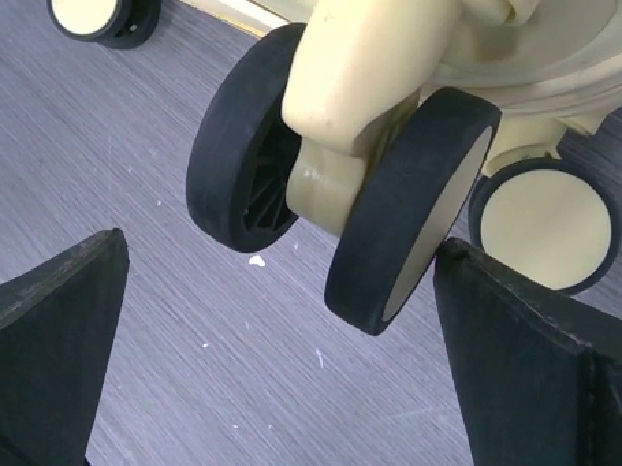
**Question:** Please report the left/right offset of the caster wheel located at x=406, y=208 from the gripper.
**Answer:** right: 24 millimetres

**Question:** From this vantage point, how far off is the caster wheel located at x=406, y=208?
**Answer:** 105 millimetres

